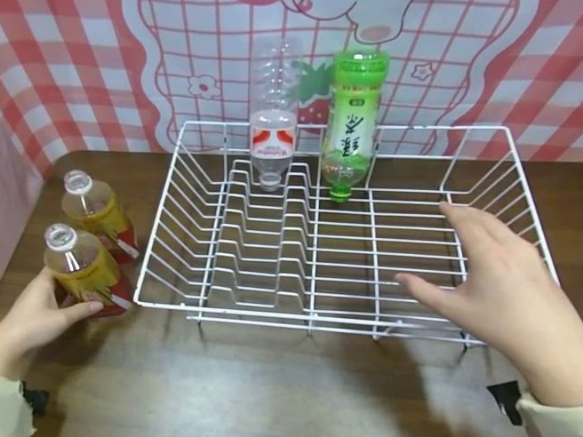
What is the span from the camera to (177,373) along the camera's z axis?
0.508 metres

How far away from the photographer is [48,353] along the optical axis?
1.678ft

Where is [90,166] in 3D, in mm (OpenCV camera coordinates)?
(-360, -106, 741)

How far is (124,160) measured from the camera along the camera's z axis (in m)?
0.756

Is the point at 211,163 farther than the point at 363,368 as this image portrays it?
Yes

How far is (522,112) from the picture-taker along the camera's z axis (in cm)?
68.8

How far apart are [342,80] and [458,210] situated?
0.794 feet

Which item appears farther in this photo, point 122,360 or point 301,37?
point 301,37

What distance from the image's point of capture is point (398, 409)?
507mm

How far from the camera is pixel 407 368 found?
1.770 feet

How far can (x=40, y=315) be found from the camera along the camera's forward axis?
16.54 inches

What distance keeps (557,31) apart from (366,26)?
0.708 feet

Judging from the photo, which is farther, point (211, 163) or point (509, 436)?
point (211, 163)

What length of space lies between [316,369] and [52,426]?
0.328 m

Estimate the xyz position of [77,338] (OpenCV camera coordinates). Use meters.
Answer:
(-0.287, 0.178, 0.531)

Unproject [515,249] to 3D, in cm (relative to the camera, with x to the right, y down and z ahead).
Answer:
(17.3, 2.9, 37.2)

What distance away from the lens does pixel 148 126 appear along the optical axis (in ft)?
2.296

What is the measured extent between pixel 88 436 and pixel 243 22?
57.5cm

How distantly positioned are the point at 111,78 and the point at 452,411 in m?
0.656

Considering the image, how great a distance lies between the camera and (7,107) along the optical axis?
1.932 feet

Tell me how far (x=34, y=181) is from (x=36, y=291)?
1.035 feet
